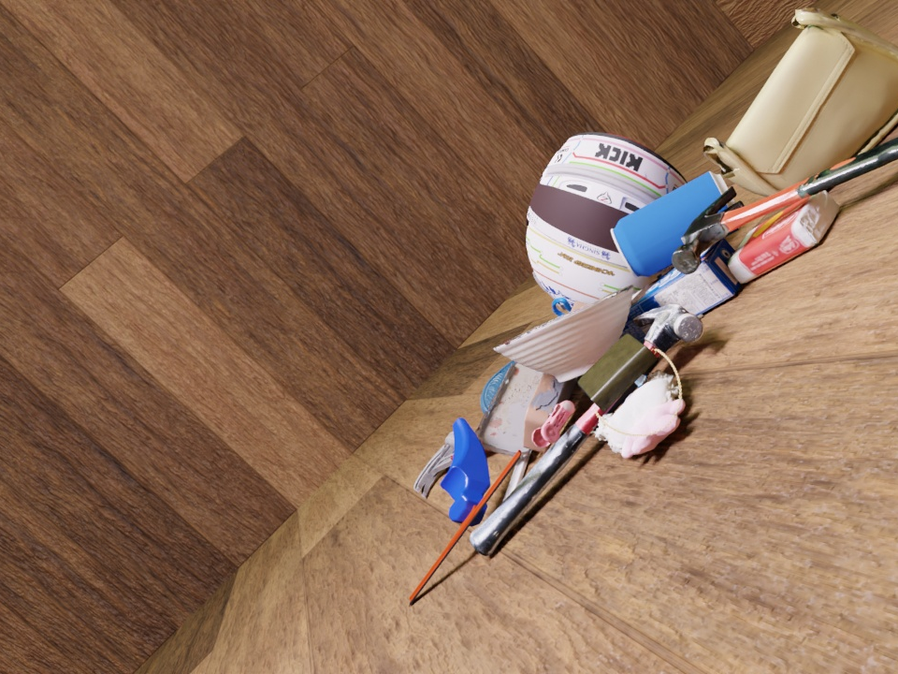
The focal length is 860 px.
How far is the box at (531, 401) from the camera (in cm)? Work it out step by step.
Edge pixels: (521, 359), (486, 448)
Actual span ≈ 12.2 cm
Apparent span = √((521 − 486)² + (448 − 359)²) = 96 px
Distance from the camera = focal length × actual span / apparent span = 860 × 12.2 / 96 = 109.3 cm
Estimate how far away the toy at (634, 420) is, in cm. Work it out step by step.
Edge pixels: (609, 448), (680, 389)
Actual span ≈ 8.4 cm
Apparent span = √((680 − 609)² + (448 − 389)²) = 92 px
Distance from the camera = focal length × actual span / apparent span = 860 × 8.4 / 92 = 78.5 cm
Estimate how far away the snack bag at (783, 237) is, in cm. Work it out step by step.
Edge pixels: (728, 267), (838, 206)
Actual span ≈ 13.7 cm
Apparent span = √((838 − 728)² + (267 − 206)²) = 126 px
Distance from the camera = focal length × actual span / apparent span = 860 × 13.7 / 126 = 93.5 cm
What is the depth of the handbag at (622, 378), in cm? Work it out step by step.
Edge pixels: (575, 424), (654, 346)
Actual span ≈ 10.0 cm
Apparent span = √((654 − 575)² + (424 − 346)²) = 111 px
Distance from the camera = focal length × actual span / apparent span = 860 × 10.0 / 111 = 77.5 cm
